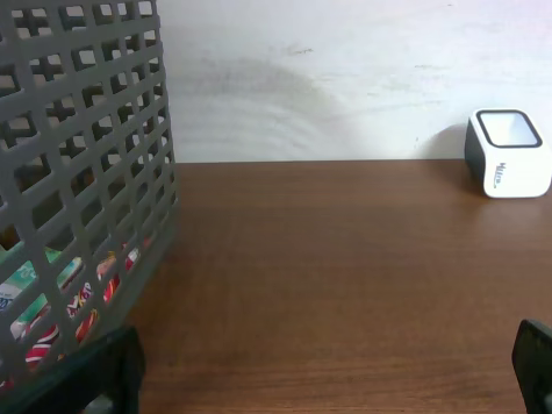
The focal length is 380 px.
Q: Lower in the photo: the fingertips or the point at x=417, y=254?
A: the fingertips
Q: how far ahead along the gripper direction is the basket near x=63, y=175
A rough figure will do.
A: 14 centimetres
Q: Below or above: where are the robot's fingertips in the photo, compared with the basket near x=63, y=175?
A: below
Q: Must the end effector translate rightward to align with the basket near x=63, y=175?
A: no
